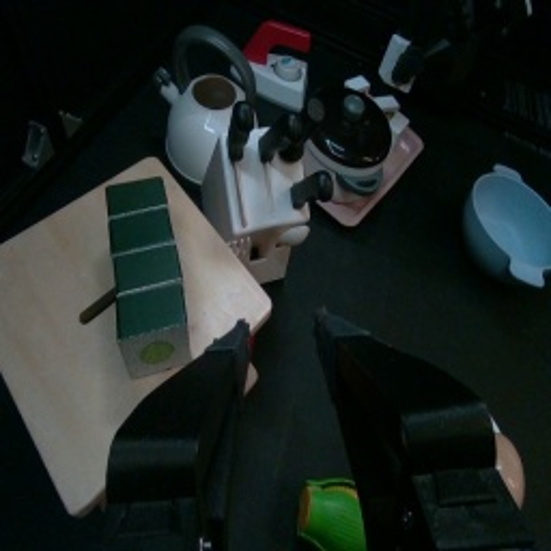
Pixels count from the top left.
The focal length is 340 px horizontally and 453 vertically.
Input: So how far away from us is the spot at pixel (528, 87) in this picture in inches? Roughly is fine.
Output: 27
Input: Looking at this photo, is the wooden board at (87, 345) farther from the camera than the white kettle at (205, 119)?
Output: no
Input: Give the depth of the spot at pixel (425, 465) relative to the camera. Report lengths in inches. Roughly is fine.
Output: 2
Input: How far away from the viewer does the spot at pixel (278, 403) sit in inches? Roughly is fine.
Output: 14
